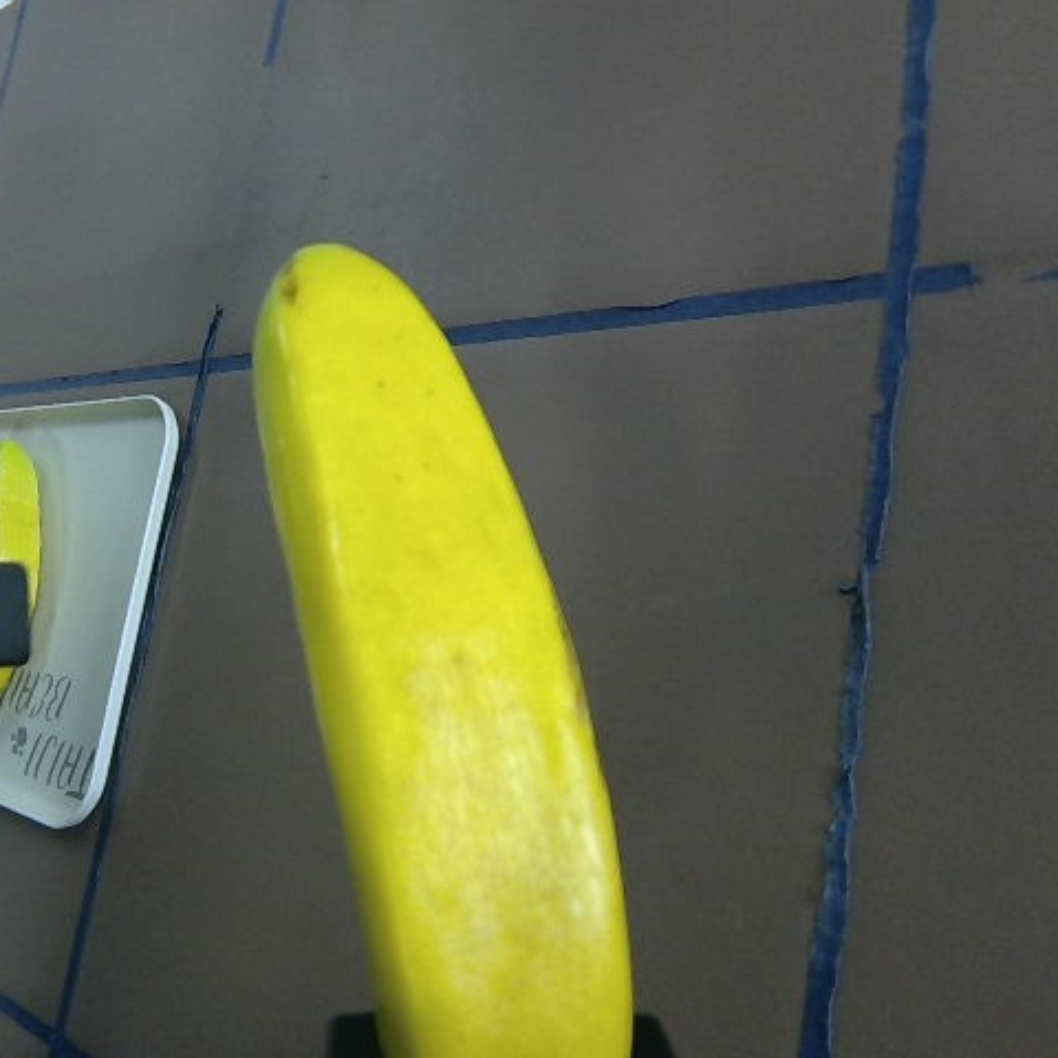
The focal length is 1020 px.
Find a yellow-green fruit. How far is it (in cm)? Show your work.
Location: (439, 660)
Edge pixels: (314, 683), (564, 632)
Apparent size = √((564 - 314)² + (683 - 632)²) = 255 px
Actual size ≈ 3.3 cm
Depth = focal length × actual size / apparent size = 1020 × 3.3 / 255 = 13.2 cm
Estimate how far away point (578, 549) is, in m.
0.423
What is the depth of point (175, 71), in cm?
73.9
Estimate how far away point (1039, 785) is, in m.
0.300
